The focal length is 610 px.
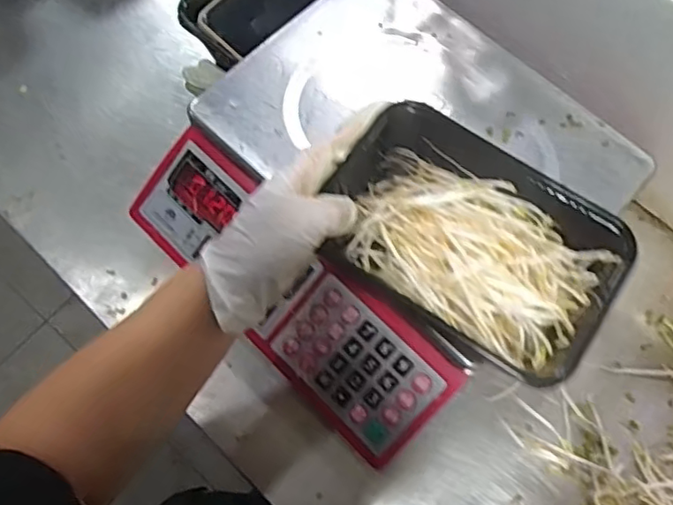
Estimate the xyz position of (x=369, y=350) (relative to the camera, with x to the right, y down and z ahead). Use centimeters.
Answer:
(2.5, 7.3, 45.5)

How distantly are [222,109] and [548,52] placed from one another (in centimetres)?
28.1

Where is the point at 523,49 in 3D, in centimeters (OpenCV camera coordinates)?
(16.4, -17.8, 53.7)

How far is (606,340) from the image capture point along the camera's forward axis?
0.52 meters

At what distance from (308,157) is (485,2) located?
0.28 meters

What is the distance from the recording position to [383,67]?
1.605ft

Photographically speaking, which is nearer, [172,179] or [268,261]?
[268,261]

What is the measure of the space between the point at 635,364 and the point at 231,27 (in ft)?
1.50

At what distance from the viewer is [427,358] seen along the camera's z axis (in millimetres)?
444

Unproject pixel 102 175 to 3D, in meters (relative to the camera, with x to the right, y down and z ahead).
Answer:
(-0.228, -0.075, 0.593)

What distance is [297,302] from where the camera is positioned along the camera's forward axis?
0.48 metres

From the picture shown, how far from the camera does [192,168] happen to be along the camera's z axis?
504mm

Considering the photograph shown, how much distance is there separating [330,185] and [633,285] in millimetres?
314

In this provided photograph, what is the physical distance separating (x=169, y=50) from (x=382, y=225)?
34.2cm

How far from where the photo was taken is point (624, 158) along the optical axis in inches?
18.33

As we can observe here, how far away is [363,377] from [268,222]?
16.9 centimetres

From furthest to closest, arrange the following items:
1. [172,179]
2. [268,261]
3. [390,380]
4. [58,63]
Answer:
[58,63] → [172,179] → [390,380] → [268,261]

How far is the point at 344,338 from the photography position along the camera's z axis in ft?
1.51

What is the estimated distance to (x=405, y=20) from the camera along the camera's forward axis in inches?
19.90

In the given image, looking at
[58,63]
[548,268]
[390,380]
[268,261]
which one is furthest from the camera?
[58,63]

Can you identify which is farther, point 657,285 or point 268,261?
point 657,285

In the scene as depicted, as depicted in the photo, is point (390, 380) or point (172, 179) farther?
point (172, 179)

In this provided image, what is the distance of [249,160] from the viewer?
463mm
